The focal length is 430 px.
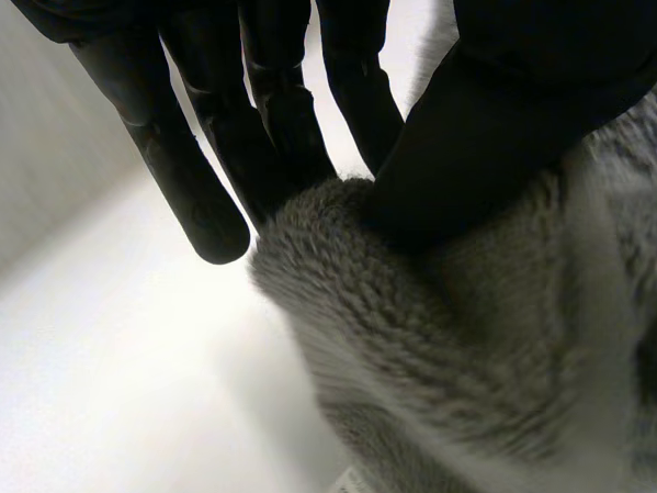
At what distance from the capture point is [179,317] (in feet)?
1.218

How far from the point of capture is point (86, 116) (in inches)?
25.67

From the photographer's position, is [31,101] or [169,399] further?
[31,101]

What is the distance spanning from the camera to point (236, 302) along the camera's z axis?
36.0 centimetres

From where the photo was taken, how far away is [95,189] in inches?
26.98

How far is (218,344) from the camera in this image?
1.105 ft

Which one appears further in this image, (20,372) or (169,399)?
(20,372)

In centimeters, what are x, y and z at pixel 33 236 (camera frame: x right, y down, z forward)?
(-44.5, -1.5, 65.2)

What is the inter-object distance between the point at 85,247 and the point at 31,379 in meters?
0.205

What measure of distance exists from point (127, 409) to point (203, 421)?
0.228 ft

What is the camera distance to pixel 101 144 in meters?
0.673

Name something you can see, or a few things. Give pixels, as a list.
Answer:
- grey towel [455, 351]

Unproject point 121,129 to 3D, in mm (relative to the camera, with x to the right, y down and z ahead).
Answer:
(-326, -185, 684)

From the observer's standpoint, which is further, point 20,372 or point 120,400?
point 20,372

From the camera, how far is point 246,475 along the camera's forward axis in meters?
0.262

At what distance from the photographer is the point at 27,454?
32.7 cm

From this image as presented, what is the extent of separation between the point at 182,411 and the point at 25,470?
5.06 inches

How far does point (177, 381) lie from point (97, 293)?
0.190 m
